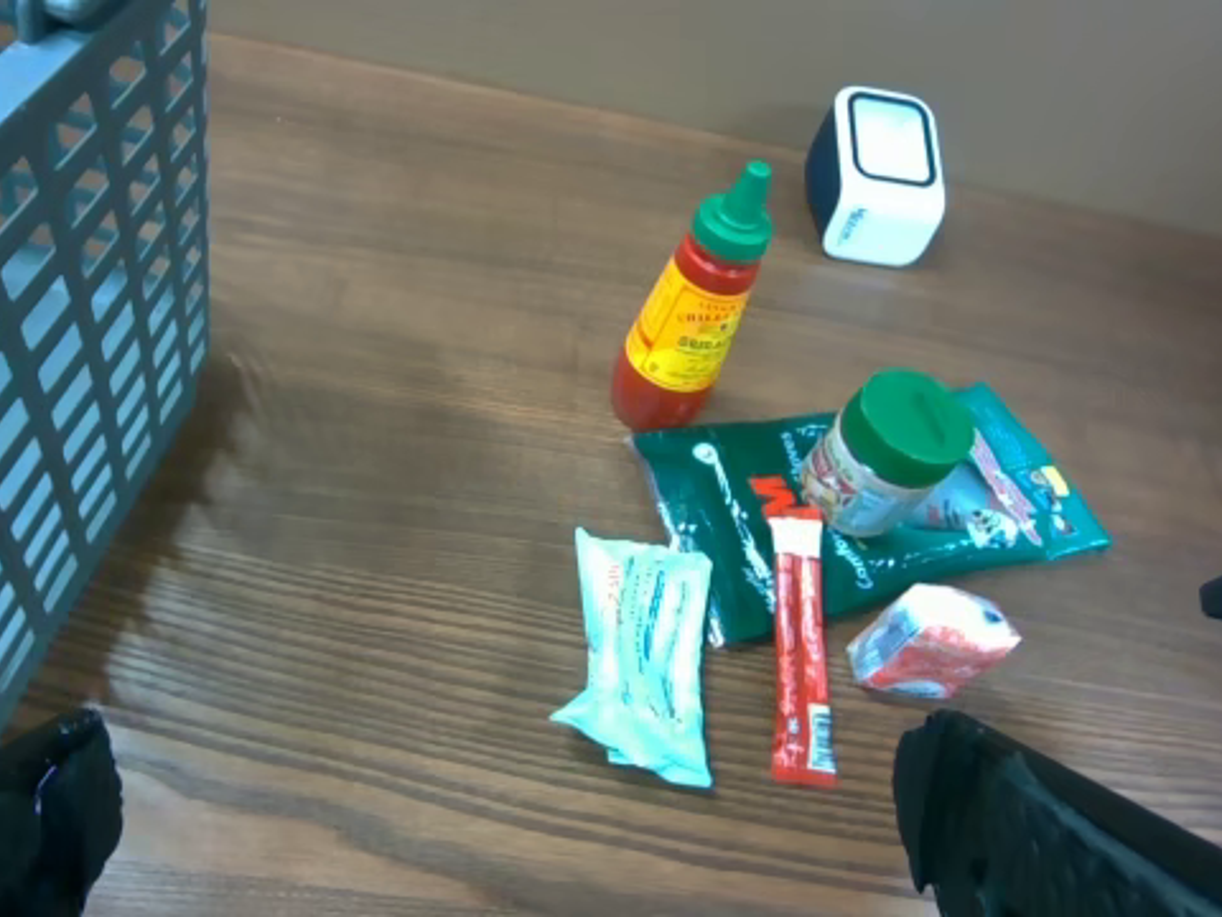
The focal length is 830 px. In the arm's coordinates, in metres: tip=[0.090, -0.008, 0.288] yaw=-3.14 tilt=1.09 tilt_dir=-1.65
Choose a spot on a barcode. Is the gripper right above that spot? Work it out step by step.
Barcode: at (818, 711)
Spot straight below the gripper: below the picture
Error right in the picture ≈ 0.204 m
Error up in the picture ≈ 0.117 m
Picture right, in the arm's axes = (cos(yaw), sin(yaw)) = (cos(-3.14), sin(-3.14)) = (-1.000, -0.002)
Picture up, in the arm's axes = (-sin(yaw), cos(yaw)) = (0.002, -1.000)
Move = error right · picture right + error up · picture up = 0.204 · (-1.000, -0.002) + 0.117 · (0.002, -1.000) = (-0.204, -0.117) m
Target = tip + move = (0.090, -0.008) + (-0.204, -0.117) = (-0.114, -0.125) m
Distance to move = √((-0.204)² + (-0.117)²) = 0.235 m
Lined up (within 0.02 m)? 0.235 ≥ 0.02, so no
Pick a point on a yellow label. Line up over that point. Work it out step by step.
Yellow label: at (678, 342)
Spot straight below the gripper: below the picture
Error right in the picture ≈ 0.126 m
Error up in the picture ≈ 0.302 m
Picture right, in the arm's axes = (cos(yaw), sin(yaw)) = (cos(-3.14), sin(-3.14)) = (-1.000, -0.002)
Picture up, in the arm's axes = (-sin(yaw), cos(yaw)) = (0.002, -1.000)
Move = error right · picture right + error up · picture up = 0.126 · (-1.000, -0.002) + 0.302 · (0.002, -1.000) = (-0.125, -0.302) m
Target = tip + move = (0.090, -0.008) + (-0.125, -0.302) = (-0.035, -0.310) m
Distance to move = √((-0.125)² + (-0.302)²) = 0.327 m
Lined up before the move (within 0.02 m)? 0.327 ≥ 0.02, so no
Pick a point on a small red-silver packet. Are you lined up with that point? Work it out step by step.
Small red-silver packet: at (938, 638)
Spot straight below the gripper: below the picture
Error right in the picture ≈ 0.245 m
Error up in the picture ≈ 0.138 m
Picture right, in the arm's axes = (cos(yaw), sin(yaw)) = (cos(-3.14), sin(-3.14)) = (-1.000, -0.002)
Picture up, in the arm's axes = (-sin(yaw), cos(yaw)) = (0.002, -1.000)
Move = error right · picture right + error up · picture up = 0.245 · (-1.000, -0.002) + 0.138 · (0.002, -1.000) = (-0.245, -0.138) m
Target = tip + move = (0.090, -0.008) + (-0.245, -0.138) = (-0.155, -0.146) m
Distance to move = √((-0.245)² + (-0.138)²) = 0.281 m
Lined up (within 0.02 m)? 0.281 ≥ 0.02, so no
